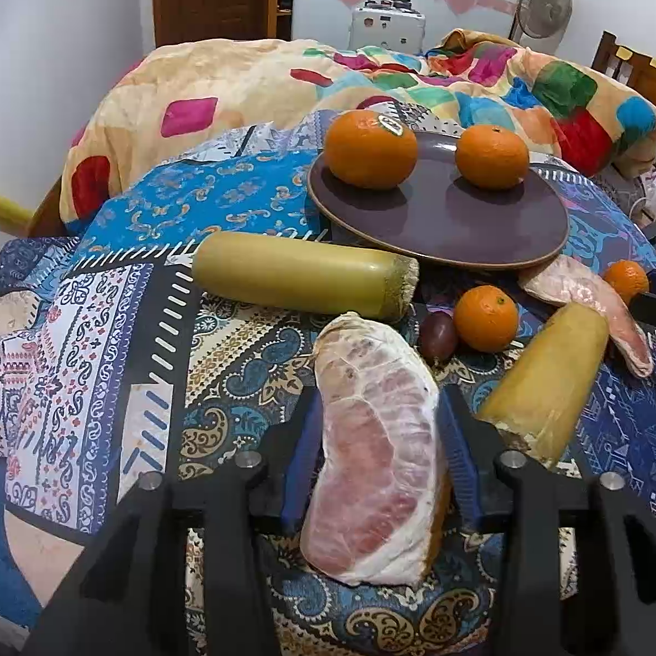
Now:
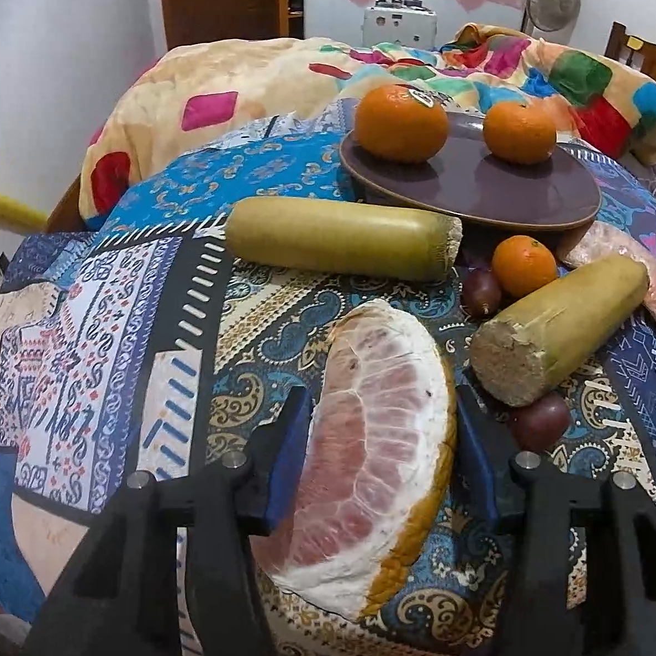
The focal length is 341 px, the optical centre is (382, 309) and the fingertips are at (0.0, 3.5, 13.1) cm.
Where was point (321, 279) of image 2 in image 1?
[282, 315]
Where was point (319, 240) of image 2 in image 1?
[281, 278]
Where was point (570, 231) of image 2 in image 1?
[533, 266]
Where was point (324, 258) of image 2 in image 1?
[286, 295]
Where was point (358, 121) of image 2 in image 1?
[328, 146]
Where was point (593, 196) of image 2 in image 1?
[562, 227]
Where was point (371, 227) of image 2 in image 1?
[330, 268]
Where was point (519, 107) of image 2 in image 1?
[492, 131]
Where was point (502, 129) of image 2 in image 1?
[473, 155]
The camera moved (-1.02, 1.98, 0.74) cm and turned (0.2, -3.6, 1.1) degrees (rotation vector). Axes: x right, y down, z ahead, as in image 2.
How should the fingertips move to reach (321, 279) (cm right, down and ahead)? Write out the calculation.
In image 1: (282, 315)
Lens distortion: small
Without the rotation = (282, 315) rotated by (-0.2, 3.6, -1.1) degrees = (305, 318)
Shift in y = 318 − 279 = 39 px
Pixels from centre = 318 − 309 = 9 px
Depth = (focal length × move down − pixels from centre × move ahead) / shift = (341 × 1.98 − 9 × 0.74) / 39 = (675.18 − 6.66) / 39 = 668.52 / 39 = 17.1 cm
Right of the camera = (x − centre x) × depth / focal length = (321 − 382) × 17.1 / 341 = -3.1 cm
Down from the camera = (y − centre y) × depth / focal length = (279 − 309) × 17.1 / 341 = -1.5 cm
Offset = (right, down, depth) − fingertips = (-3.1, -1.5, 17.1) − (0.0, 3.5, 13.1) = (-3.1, -5.0, 4.0) cm
Between the fingers? no
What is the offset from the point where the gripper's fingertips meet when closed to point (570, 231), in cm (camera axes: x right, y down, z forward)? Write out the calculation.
In image 1: (533, 266)
Lens distortion: too large to triangulate
Depth by eye ≈ 18.5 cm
Right of the camera ≈ 11.8 cm
Down from the camera ≈ -4.9 cm
Offset = (right, down, depth) − fingertips = (11.8, -4.9, 18.5) − (0.0, 3.5, 13.1) = (11.8, -8.4, 5.4) cm
Between the fingers? no
